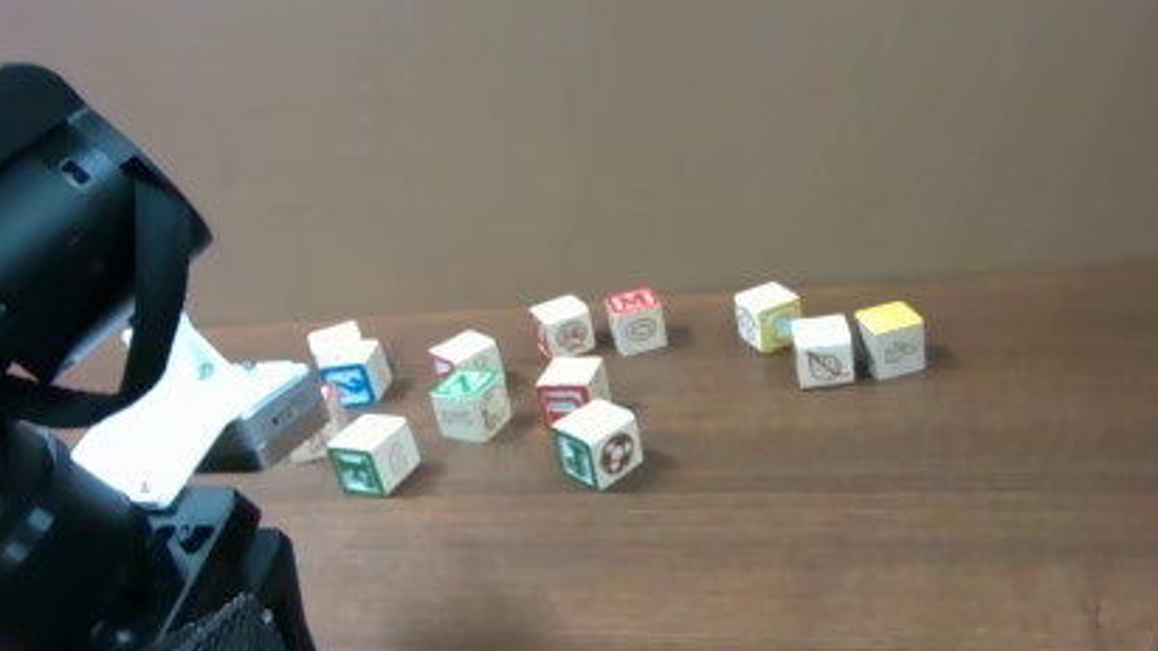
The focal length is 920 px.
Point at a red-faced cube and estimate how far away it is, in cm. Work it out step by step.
Pixel: (570, 381)
Opposite edges: (540, 395), (605, 378)
Apparent span = sqrt((605 - 540)**2 + (395 - 378)**2) = 67 px
True span ~ 3.6 cm
Depth = focal length * true span / apparent span = 920 * 3.6 / 67 = 49.4 cm
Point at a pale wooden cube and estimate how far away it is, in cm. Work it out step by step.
Pixel: (595, 432)
Opposite edges: (561, 468), (636, 423)
Apparent span = sqrt((636 - 561)**2 + (468 - 423)**2) = 87 px
True span ~ 4.5 cm
Depth = focal length * true span / apparent span = 920 * 4.5 / 87 = 47.6 cm
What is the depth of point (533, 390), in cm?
54.7
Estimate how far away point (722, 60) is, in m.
0.578
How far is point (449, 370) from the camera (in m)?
0.541
